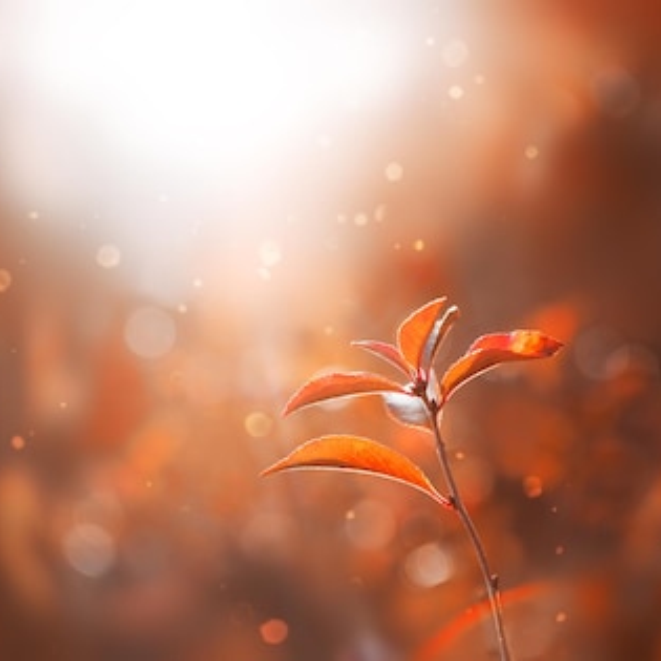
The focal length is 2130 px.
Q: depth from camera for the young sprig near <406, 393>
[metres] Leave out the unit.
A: 0.475
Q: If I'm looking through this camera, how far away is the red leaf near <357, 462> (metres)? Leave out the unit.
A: 0.466
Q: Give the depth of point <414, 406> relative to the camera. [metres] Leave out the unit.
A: 0.478
